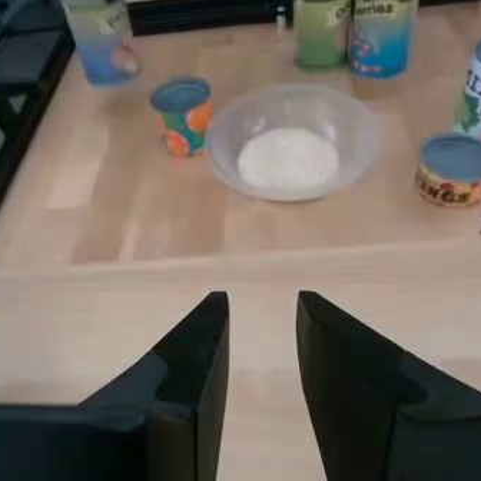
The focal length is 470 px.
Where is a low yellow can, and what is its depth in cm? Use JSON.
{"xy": [460, 161], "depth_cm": 40.1}
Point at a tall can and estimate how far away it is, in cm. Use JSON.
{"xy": [387, 2], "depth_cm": 47.7}
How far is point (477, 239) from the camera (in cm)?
33.0
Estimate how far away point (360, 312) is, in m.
0.31
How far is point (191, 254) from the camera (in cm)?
41.7
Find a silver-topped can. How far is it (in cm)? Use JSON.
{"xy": [319, 43], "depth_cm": 53.9}
